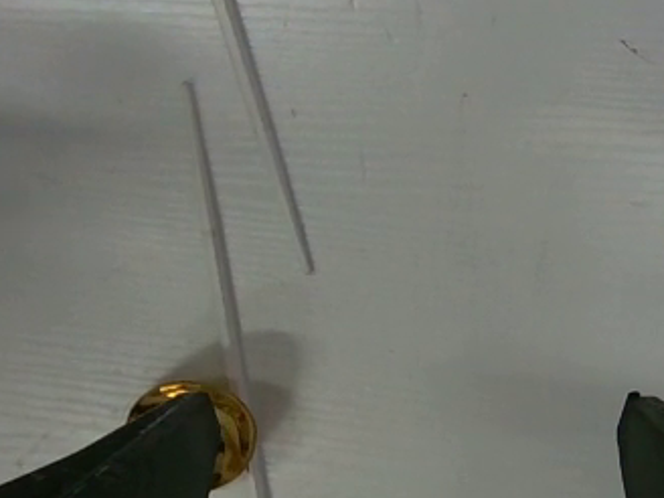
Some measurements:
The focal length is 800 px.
pixel (164, 136) observed depth - 27.8 cm
viewer distance to pixel (553, 365) - 26.3 cm
depth of pixel (470, 393) - 27.1 cm
